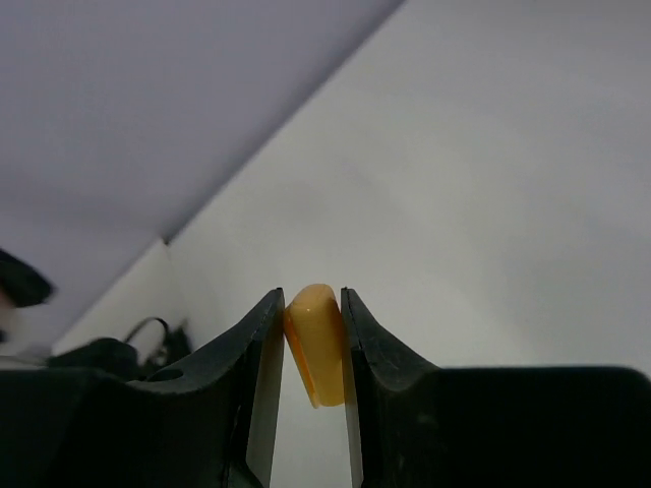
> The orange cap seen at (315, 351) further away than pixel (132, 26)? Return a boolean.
false
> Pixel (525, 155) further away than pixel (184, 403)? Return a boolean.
true
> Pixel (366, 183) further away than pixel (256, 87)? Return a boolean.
false
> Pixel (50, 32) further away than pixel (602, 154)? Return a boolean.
true
